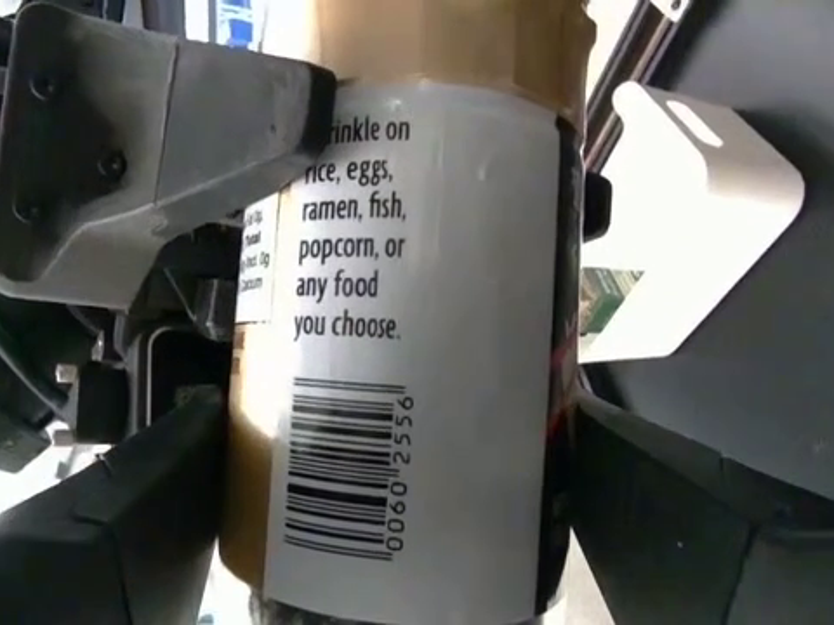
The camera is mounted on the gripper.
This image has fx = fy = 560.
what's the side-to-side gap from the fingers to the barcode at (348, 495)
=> left 0.3 inches
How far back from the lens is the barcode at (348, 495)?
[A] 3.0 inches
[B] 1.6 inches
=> A
